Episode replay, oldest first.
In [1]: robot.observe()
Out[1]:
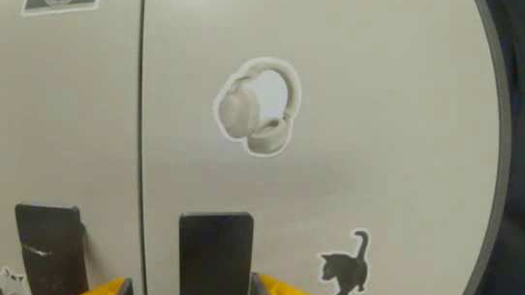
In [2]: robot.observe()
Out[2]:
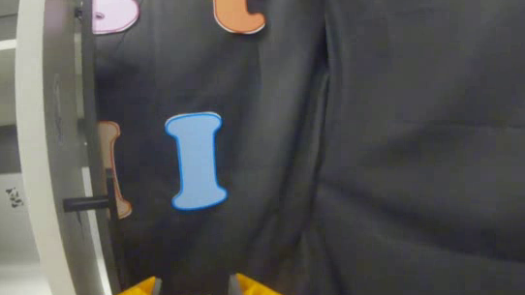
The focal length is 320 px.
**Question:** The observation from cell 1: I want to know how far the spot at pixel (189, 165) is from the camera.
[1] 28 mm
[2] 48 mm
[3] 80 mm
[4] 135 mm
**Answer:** [4] 135 mm

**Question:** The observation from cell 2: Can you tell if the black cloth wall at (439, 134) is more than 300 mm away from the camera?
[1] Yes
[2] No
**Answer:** [1] Yes

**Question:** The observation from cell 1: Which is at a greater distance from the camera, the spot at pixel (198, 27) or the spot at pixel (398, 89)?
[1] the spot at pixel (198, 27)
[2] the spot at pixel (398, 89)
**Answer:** [2] the spot at pixel (398, 89)

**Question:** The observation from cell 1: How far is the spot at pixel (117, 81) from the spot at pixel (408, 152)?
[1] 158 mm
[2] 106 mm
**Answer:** [1] 158 mm

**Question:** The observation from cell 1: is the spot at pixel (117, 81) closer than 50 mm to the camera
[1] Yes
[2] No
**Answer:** [2] No

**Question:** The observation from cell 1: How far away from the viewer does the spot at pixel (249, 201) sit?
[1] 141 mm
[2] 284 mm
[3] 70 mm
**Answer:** [1] 141 mm

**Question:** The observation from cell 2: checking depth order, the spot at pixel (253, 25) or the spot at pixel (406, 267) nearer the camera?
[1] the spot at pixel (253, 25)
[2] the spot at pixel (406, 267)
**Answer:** [2] the spot at pixel (406, 267)

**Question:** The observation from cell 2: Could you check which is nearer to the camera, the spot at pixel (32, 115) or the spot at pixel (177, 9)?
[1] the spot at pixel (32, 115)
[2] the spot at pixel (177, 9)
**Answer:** [1] the spot at pixel (32, 115)

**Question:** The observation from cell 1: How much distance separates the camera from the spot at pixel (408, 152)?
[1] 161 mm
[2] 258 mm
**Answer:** [1] 161 mm

